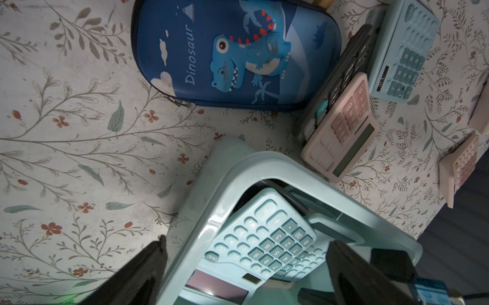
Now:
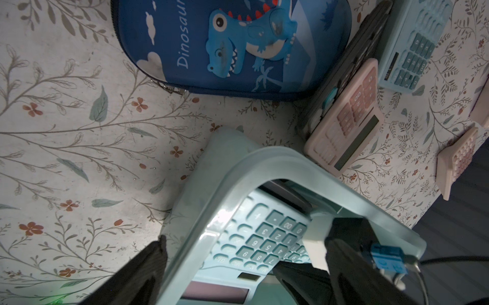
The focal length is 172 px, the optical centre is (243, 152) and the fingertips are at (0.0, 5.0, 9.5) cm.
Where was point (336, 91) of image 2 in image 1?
[327, 102]
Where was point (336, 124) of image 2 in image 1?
[330, 133]
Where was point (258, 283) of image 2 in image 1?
[258, 286]
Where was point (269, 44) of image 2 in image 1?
[266, 62]
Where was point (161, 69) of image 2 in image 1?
[171, 86]
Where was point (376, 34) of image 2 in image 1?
[361, 52]
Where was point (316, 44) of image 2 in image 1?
[309, 60]
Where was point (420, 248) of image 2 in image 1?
[417, 252]
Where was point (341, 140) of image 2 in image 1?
[337, 147]
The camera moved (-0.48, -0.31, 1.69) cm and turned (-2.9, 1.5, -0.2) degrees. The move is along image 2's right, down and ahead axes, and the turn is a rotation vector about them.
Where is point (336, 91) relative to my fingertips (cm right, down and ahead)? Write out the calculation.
Match in image 1: (327, 102)
Lens distortion: small
With the camera's turn undone = (327, 102) rotated by (2.9, -1.5, 0.2) degrees = (323, 93)
Shift in x = 323 - 336 = -13 px
Pixels from centre = 323 - 243 = 80 px
Depth = (focal length × move right - pixels from centre × move ahead) / shift = (172 × (-0.48) - 80 × 1.69) / (-13) = (-82.56 - 135.2) / (-13) = -217.76 / (-13) = 16.8 cm
Right of the camera ≈ 9.1 cm
Down from the camera ≈ -5.6 cm
Offset = (right, down, depth) - fingertips = (9.1, -5.6, 16.8) - (0.0, 5.0, 9.5) = (9.1, -10.6, 7.3) cm
Would closing now pinch that exact spot? no
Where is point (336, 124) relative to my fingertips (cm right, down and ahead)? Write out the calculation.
Match in image 1: (330, 133)
Lens distortion: small
With the camera's turn undone = (330, 133) rotated by (2.9, -1.5, 0.2) degrees = (325, 125)
Shift in x = 325 - 336 = -11 px
Pixels from centre = 325 - 243 = 82 px
Depth = (focal length × move right - pixels from centre × move ahead) / shift = (172 × (-0.48) - 82 × 1.69) / (-11) = (-82.56 - 138.58) / (-11) = -221.14 / (-11) = 20.1 cm
Right of the camera ≈ 10.8 cm
Down from the camera ≈ -3.0 cm
Offset = (right, down, depth) - fingertips = (10.8, -3.0, 20.1) - (0.0, 5.0, 9.5) = (10.8, -8.0, 10.6) cm
Would closing now pinch that exact spot? no
